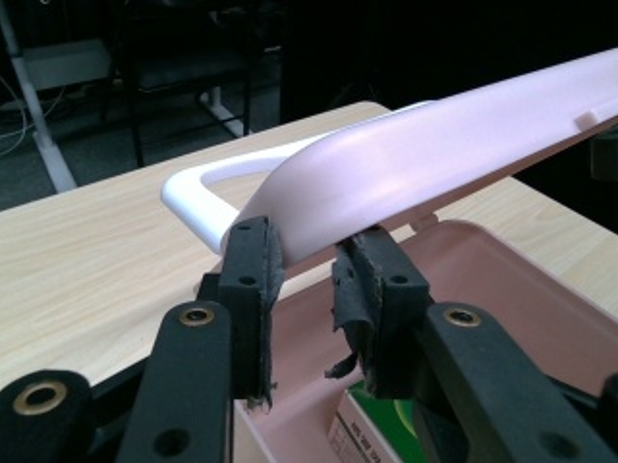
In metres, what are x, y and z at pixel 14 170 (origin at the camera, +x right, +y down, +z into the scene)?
(-1.097, -0.227, 1.460)

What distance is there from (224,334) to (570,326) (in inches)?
11.22

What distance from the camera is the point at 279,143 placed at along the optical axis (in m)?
0.615

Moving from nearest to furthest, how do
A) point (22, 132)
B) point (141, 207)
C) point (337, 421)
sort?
1. point (337, 421)
2. point (141, 207)
3. point (22, 132)

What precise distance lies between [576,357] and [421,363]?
263 millimetres

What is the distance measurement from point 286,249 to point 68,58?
1680mm

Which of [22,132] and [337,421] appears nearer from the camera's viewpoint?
[337,421]

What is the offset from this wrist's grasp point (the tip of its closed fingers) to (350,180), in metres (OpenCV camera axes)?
(0.010, -0.014, -0.013)

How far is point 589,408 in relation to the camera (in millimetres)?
67

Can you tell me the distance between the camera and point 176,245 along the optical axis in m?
0.440

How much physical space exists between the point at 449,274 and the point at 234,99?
1.926 metres

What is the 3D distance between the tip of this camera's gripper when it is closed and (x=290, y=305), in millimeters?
151

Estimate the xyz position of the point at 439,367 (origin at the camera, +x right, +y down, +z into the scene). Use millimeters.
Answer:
(21, 22, 69)

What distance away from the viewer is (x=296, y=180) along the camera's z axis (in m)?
0.101

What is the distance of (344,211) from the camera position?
9.8 centimetres

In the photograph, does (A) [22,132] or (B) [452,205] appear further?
(A) [22,132]

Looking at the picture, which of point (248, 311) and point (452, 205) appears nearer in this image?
point (248, 311)

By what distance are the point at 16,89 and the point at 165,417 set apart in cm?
209.1

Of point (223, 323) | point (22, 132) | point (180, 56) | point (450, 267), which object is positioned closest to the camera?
point (223, 323)

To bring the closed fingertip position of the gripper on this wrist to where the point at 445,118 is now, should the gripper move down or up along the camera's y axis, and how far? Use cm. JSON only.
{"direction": "up", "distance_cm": 3.3}

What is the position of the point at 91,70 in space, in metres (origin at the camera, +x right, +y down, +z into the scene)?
(-0.806, -0.600, 1.482)

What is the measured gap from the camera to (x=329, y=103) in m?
1.555

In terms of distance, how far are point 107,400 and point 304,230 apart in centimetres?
5.6

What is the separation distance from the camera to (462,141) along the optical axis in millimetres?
121

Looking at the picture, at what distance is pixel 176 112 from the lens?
6.282 feet

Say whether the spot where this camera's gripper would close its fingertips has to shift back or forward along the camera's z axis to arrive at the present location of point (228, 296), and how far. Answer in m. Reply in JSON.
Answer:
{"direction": "back", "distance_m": 0.037}

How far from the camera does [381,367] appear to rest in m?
0.081
